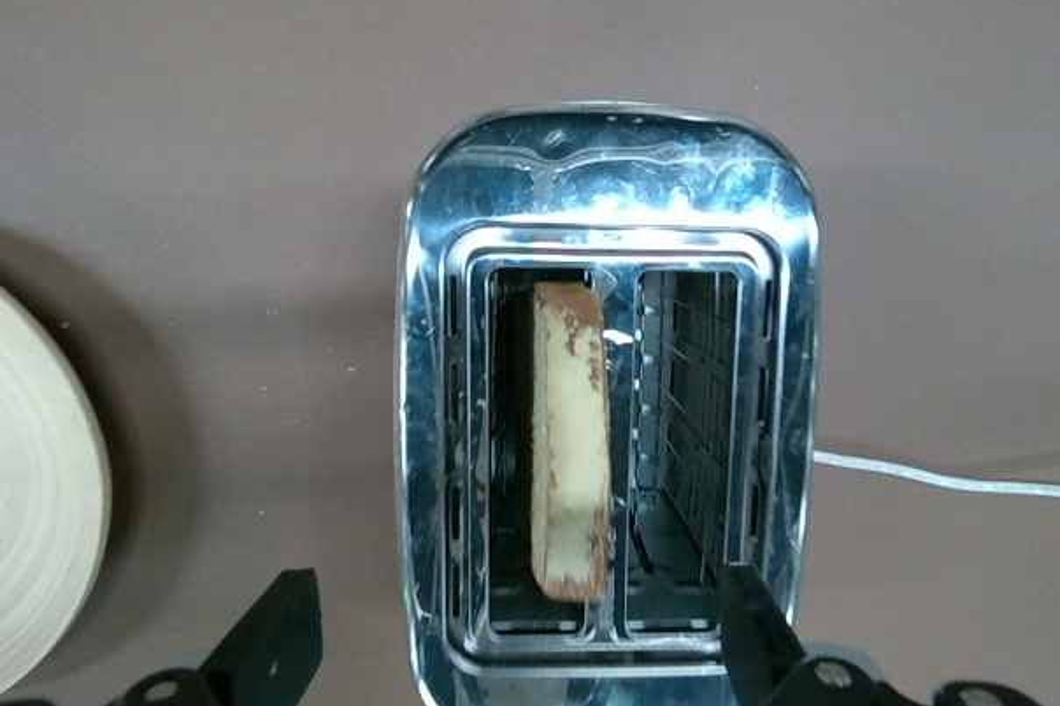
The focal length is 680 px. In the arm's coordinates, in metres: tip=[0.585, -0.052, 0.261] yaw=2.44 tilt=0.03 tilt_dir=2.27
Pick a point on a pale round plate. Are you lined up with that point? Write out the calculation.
Pale round plate: pixel (53, 446)
Where the gripper would land: (525, 491)
Offset right in the image ≈ -0.273 m
Offset up in the image ≈ -0.028 m (measured in the arm's xy plane; from this camera angle, the point appears above the landing spot)
Image right, in the arm's axes = (cos(yaw), sin(yaw)) = (cos(2.44), sin(2.44)) = (-0.764, 0.645)
Image up, in the arm's axes = (-sin(yaw), cos(yaw)) = (-0.645, -0.764)
Move = offset right * image right + offset up * image up = -0.273 * (-0.764, 0.645) + (-0.028) * (-0.645, -0.764) = (0.227, -0.155) m
Target = tip + move = (0.585, -0.052) + (0.227, -0.155) = (0.812, -0.207) m
Distance to move = sqrt(0.227^2 + (-0.155)^2) = 0.275 m
Lined up (within 0.02 m)? 0.275 >= 0.02, so no
